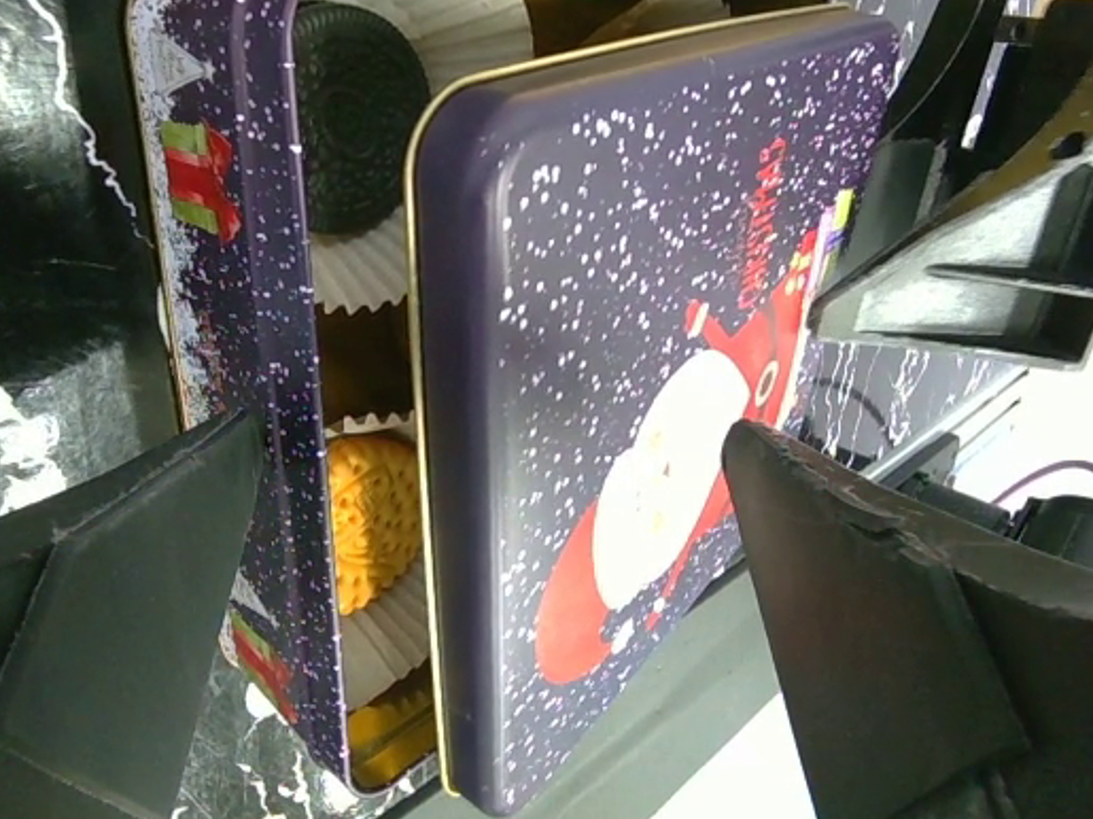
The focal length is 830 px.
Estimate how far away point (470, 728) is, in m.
0.171
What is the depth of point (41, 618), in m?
0.079
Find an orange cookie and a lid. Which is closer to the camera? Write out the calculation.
Orange cookie: pixel (370, 467), depth ≈ 16.4 cm
Lid: pixel (616, 202), depth ≈ 14.2 cm
Comparison: 14.2 < 16.4
Answer: lid
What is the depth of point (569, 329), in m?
0.144
